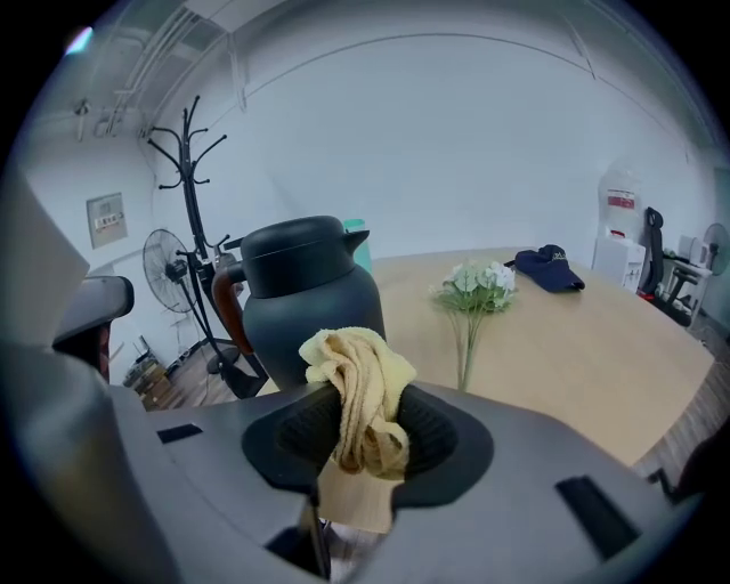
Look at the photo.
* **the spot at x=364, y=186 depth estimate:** 90.5 cm
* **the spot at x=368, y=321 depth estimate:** 13.9 cm
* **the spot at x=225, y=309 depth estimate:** 16.3 cm
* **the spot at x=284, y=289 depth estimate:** 11.4 cm
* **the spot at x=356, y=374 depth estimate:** 9.2 cm
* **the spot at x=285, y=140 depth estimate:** 83.5 cm
